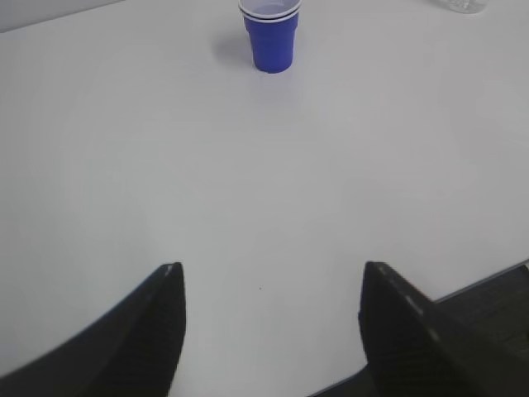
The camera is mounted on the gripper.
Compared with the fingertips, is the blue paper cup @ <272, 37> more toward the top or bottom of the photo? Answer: Top.
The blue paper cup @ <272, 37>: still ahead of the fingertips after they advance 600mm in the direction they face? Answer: No.
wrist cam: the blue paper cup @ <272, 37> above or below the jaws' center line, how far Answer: 62mm up.
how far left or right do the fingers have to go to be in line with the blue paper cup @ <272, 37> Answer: 4mm right.
